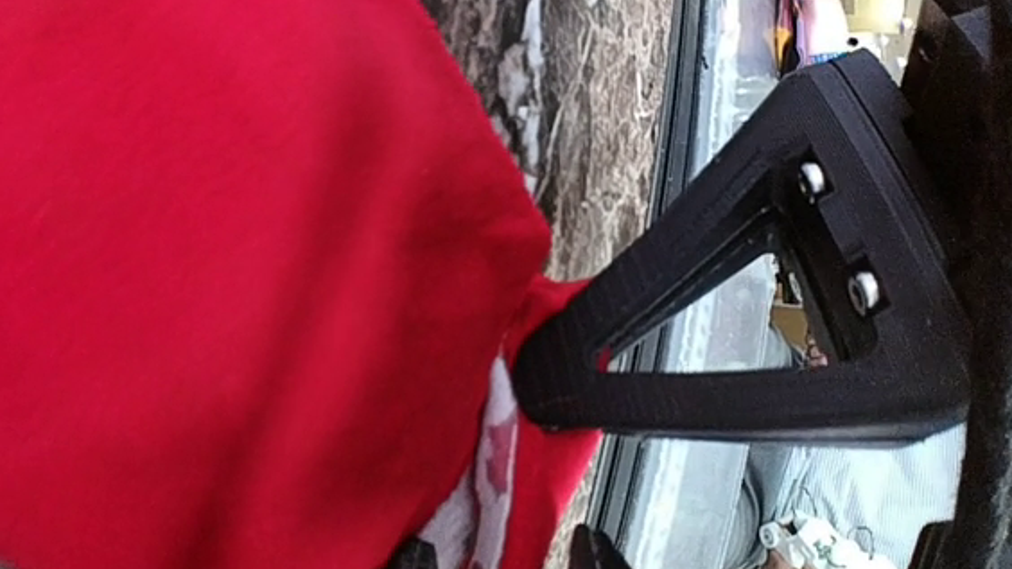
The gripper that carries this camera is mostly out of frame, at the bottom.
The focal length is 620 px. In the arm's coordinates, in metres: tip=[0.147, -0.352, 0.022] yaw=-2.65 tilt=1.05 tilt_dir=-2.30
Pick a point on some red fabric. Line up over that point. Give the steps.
Red fabric: at (241, 239)
Spot straight below the gripper: (461, 539)
Offset right in the image ≈ -0.036 m
Offset up in the image ≈ 0.055 m
Image right, in the arm's axes = (cos(yaw), sin(yaw)) = (cos(-2.65), sin(-2.65)) = (-0.882, -0.472)
Image up, in the arm's axes = (-sin(yaw), cos(yaw)) = (0.472, -0.882)
Move = offset right * image right + offset up * image up = -0.036 * (-0.882, -0.472) + 0.055 * (0.472, -0.882) = (0.058, -0.032) m
Goal = tip + move = (0.147, -0.352) + (0.058, -0.032) = (0.205, -0.384) m
Length of the move = sqrt(0.058^2 + (-0.032)^2) = 0.066 m
Lined up to begin with (within 0.02 m)? 0.066 >= 0.02, so no
